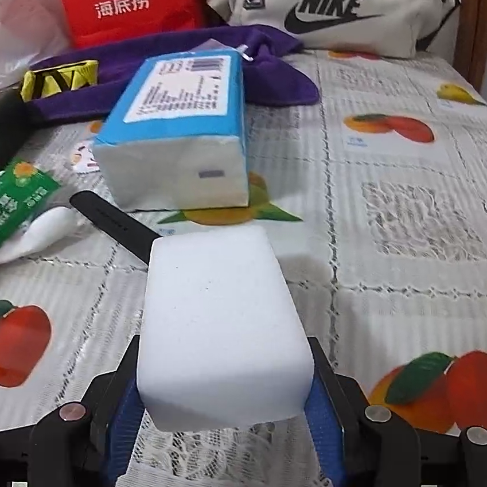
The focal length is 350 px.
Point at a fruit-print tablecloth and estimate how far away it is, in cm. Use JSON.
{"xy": [448, 238], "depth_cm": 19.1}
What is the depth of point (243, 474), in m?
0.123
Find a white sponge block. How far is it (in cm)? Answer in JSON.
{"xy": [218, 324], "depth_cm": 10.4}
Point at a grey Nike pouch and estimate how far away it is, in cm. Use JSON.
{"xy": [333, 3], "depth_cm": 38.6}
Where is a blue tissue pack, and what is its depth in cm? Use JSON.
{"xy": [178, 129], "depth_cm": 19.0}
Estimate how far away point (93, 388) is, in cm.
8.4
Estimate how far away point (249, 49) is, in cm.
35.6
